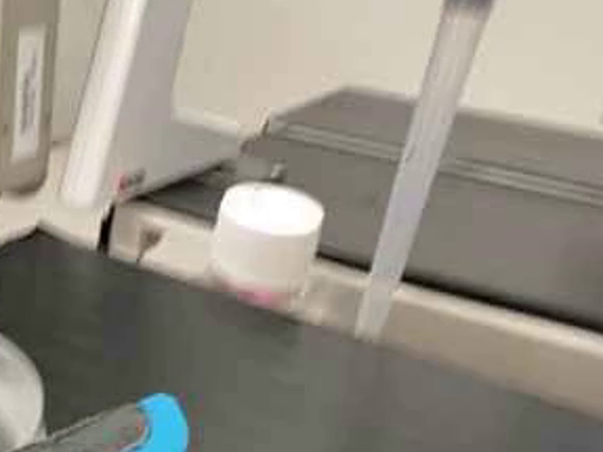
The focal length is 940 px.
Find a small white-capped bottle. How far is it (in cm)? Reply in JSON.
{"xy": [267, 234], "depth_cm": 34.4}
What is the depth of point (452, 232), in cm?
48.2
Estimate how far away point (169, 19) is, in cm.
40.5
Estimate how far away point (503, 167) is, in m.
0.663
